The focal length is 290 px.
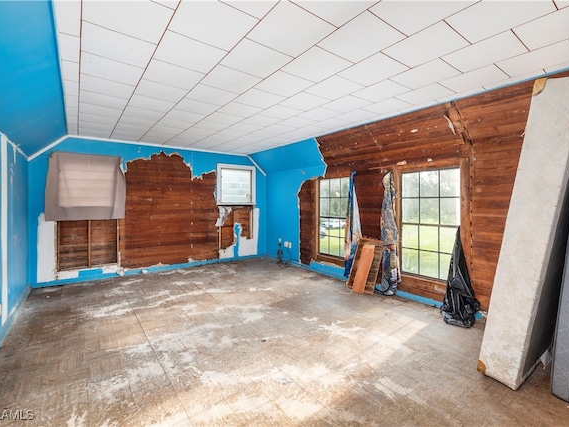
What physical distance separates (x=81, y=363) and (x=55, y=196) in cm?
349

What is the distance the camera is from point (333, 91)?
3.11 meters

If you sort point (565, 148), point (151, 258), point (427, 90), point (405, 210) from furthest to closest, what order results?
point (151, 258) > point (405, 210) > point (427, 90) > point (565, 148)

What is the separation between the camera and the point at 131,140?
18.0 feet

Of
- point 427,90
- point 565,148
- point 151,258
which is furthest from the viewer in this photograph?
point 151,258

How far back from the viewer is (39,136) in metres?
4.15

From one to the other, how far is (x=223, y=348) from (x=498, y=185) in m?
3.54

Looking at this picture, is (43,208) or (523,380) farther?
(43,208)

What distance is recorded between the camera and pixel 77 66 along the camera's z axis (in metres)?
2.53

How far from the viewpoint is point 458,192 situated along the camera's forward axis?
3.83 m

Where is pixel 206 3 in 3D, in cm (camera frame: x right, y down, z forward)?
(-47, -128, 176)

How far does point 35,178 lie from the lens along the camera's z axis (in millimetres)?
4852

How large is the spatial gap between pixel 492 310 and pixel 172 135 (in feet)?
16.6

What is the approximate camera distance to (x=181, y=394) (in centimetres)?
214

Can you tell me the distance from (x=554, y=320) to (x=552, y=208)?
1204 mm

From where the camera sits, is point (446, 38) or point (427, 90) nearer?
point (446, 38)

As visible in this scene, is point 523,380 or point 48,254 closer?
point 523,380

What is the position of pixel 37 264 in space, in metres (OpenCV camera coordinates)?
(-4.13, 0.85, 4.83)

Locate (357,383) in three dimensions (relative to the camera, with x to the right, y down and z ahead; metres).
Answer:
(0.57, 1.34, 2.26)

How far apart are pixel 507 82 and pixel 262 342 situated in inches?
138

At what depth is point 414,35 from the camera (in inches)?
81.3

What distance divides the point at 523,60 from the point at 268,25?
7.00 feet

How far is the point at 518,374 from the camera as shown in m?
2.16
